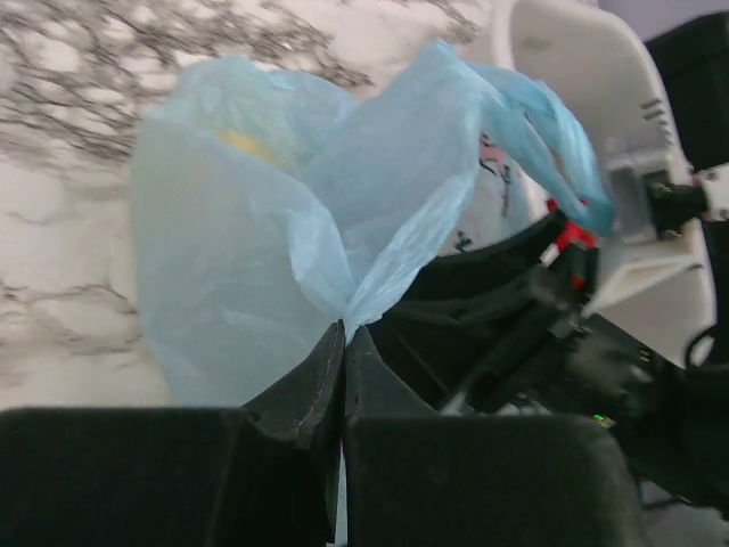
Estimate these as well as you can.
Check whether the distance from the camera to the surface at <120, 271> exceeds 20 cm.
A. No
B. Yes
B
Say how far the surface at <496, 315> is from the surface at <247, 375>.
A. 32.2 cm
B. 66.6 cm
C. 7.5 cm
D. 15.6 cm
D
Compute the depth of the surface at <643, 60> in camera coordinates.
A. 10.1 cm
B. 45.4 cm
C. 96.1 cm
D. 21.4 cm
B
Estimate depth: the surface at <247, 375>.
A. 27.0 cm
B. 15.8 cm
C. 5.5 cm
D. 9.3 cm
A
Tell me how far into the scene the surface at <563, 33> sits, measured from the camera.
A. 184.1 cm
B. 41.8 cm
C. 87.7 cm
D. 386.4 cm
B
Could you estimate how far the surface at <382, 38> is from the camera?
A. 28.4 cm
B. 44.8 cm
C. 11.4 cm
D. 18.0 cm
B
